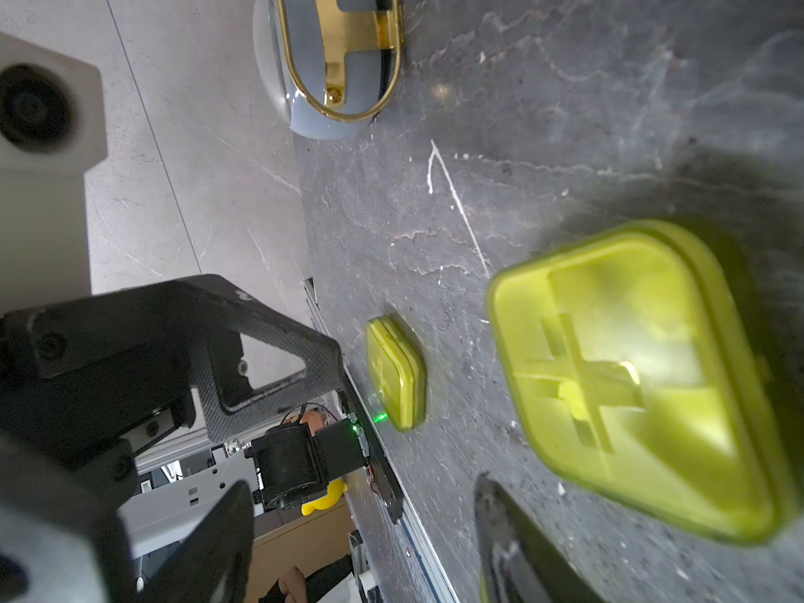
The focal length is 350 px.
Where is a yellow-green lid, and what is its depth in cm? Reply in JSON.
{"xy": [636, 371], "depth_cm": 8.8}
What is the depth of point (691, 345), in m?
0.08
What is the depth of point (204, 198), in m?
0.55
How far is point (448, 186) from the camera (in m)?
0.17
